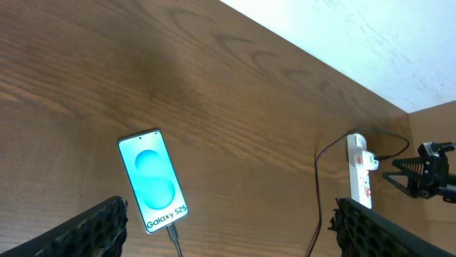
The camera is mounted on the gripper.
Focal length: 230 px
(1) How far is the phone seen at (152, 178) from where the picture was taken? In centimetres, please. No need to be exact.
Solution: 36
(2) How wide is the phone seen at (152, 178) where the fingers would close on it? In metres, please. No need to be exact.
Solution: 0.07
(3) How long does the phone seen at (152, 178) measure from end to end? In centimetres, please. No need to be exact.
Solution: 15
